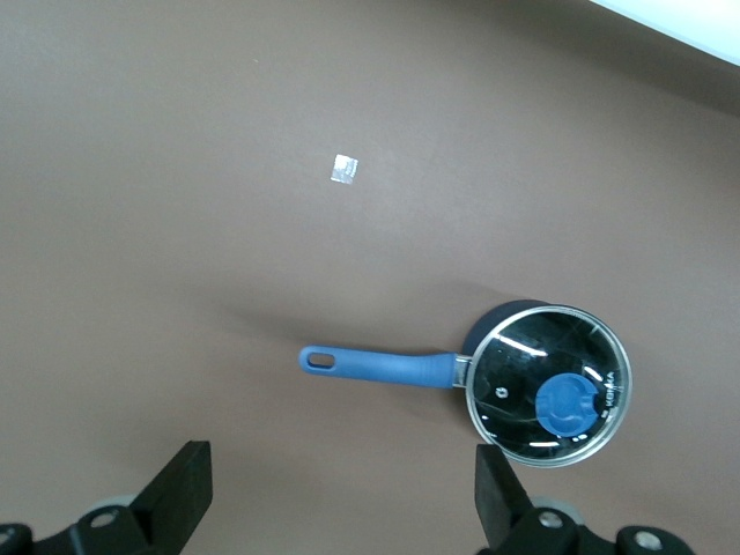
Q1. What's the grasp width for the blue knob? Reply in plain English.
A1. The real-world width of the blue knob is close to 2.1 inches.

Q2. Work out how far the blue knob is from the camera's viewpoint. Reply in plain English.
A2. The estimated depth of the blue knob from the camera is 16.5 inches.

